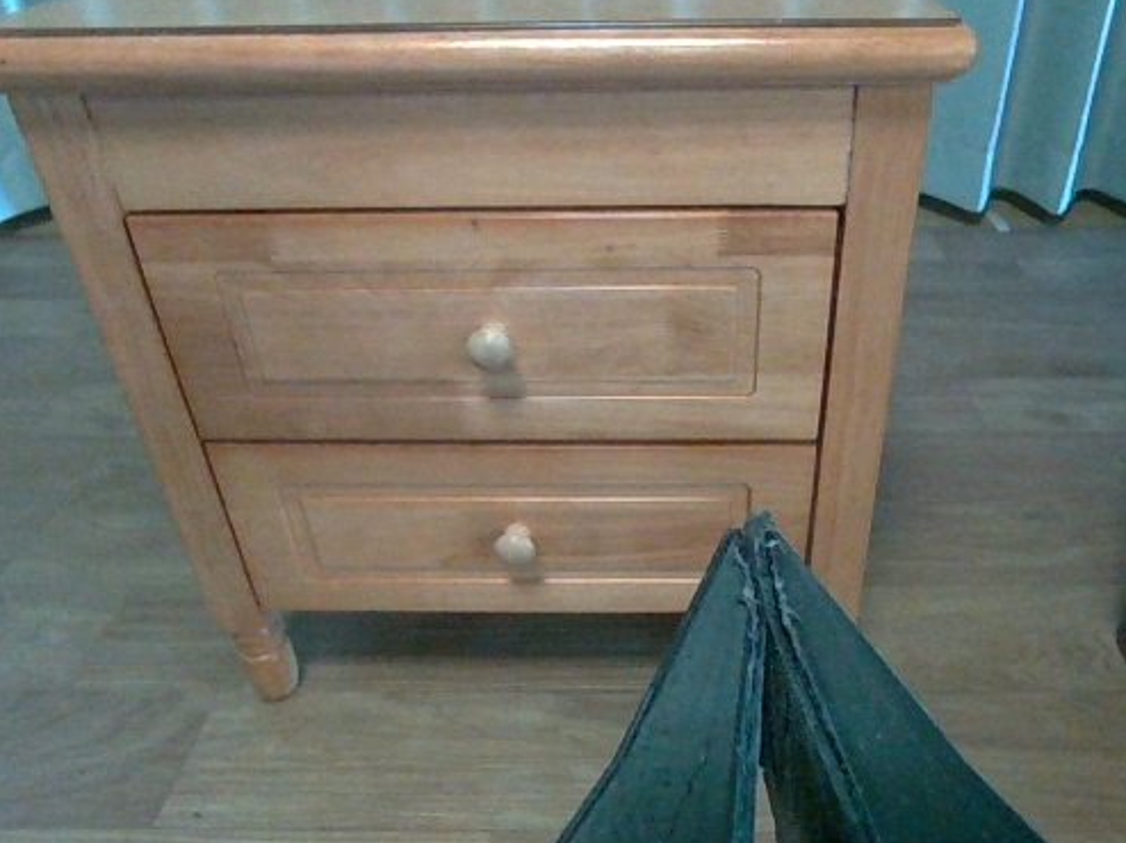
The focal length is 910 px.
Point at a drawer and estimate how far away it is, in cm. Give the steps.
Position in the image: (641, 324)
Edges: (162, 324), (826, 324)
Size in pixels = 826 - 162 = 664 px
Physical size: about 36.5 cm
Distance = focal length * physical size / size in pixels = 910 * 36.5 / 664 = 50.0 cm
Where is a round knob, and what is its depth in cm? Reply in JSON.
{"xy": [513, 543], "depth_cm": 56.5}
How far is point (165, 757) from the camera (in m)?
0.645
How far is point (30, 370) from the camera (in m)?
1.085
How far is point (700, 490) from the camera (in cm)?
55.8
